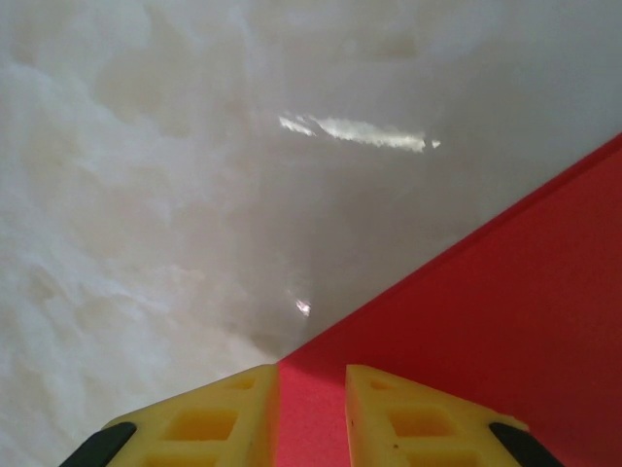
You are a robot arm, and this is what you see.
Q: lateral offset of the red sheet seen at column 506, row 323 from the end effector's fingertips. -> Right: 38 mm
